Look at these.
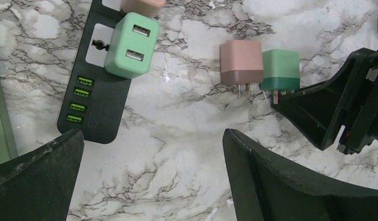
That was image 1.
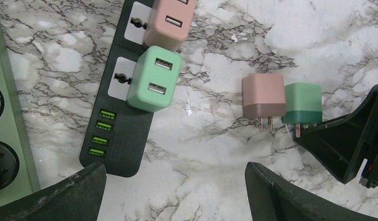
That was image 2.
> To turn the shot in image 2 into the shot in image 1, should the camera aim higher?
No.
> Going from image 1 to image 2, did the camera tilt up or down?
Up.
